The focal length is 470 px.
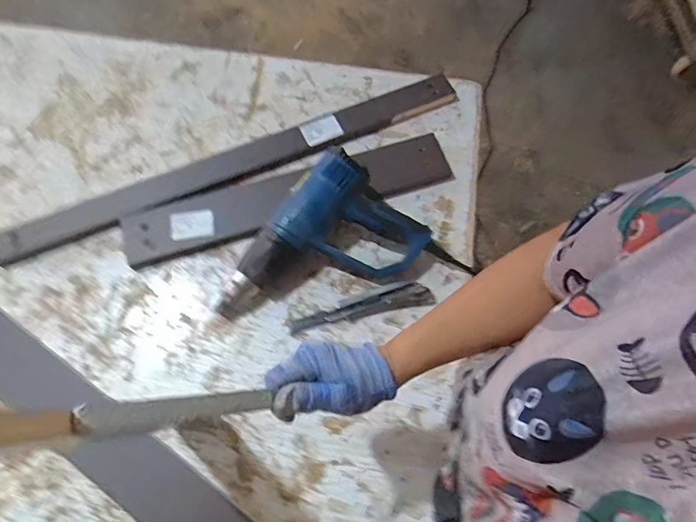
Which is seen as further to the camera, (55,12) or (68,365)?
(55,12)

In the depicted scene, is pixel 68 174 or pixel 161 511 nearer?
pixel 161 511

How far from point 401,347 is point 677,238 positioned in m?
0.246

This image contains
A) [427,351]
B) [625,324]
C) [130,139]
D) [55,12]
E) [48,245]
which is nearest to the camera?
[625,324]

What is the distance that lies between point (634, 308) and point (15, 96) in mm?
958

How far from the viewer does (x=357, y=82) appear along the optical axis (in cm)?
81.0

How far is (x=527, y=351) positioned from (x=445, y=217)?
445 mm

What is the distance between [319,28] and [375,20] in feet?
0.760

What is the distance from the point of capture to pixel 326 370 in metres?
0.394

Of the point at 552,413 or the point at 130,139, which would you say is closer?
the point at 552,413

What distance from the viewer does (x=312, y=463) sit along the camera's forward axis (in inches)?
23.41

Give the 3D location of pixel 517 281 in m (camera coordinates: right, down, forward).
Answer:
(0.160, 0.019, 0.438)

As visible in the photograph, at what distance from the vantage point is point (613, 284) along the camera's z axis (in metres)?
0.265

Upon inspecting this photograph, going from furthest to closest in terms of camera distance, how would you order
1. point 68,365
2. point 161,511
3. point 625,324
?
1. point 68,365
2. point 161,511
3. point 625,324

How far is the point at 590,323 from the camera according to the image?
26.9 centimetres

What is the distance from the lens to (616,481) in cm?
24.1

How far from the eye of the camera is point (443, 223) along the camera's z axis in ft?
2.361

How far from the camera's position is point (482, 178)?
5.379 ft

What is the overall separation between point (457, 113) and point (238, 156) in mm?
371

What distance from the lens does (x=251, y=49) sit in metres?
1.777

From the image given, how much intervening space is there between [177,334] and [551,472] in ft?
1.732

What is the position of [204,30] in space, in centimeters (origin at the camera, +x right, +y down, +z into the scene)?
(-53.3, -85.6, 173.1)

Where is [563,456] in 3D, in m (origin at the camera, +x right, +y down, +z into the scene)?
(0.118, 0.106, 0.254)
